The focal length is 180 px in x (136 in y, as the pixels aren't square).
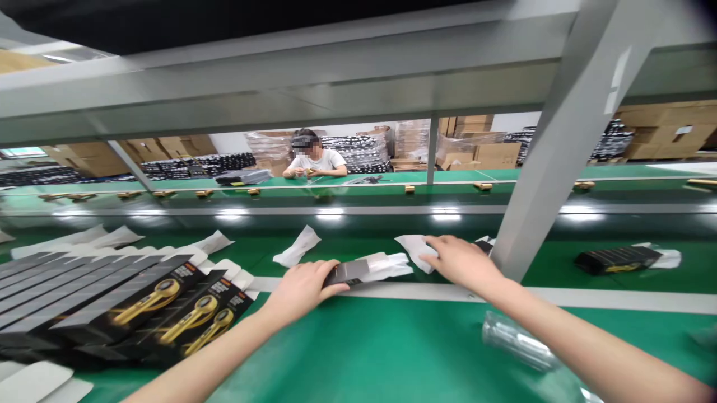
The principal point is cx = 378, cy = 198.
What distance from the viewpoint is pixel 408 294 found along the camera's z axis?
0.326 metres

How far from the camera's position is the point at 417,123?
470.5cm

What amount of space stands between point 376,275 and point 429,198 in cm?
94.3

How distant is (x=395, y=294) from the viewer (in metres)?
0.326

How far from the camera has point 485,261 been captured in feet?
0.824

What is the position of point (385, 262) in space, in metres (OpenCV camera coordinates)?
(0.013, 0.160, 0.333)

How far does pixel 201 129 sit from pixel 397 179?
1166 mm

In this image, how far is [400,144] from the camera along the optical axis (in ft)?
15.619

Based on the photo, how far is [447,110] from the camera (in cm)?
79.2

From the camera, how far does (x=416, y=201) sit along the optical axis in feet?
4.088

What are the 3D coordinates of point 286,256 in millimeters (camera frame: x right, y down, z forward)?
(-225, 188, 429)

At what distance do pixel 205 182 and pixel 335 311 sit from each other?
1.613m

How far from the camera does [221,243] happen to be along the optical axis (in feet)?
1.756

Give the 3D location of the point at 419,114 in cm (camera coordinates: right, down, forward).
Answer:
(20.7, -56.6, 89.4)

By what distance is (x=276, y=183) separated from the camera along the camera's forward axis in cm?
139.1
